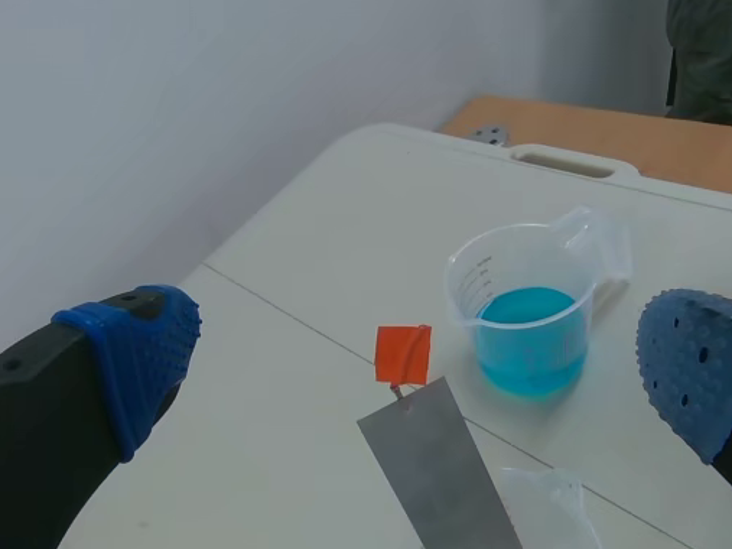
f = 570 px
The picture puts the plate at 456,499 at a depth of 0.266 metres.
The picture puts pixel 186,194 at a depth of 0.730 metres.
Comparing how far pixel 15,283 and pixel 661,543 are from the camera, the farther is pixel 15,283.
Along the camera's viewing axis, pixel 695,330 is 0.091 metres out.
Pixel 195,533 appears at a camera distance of 0.393 metres.
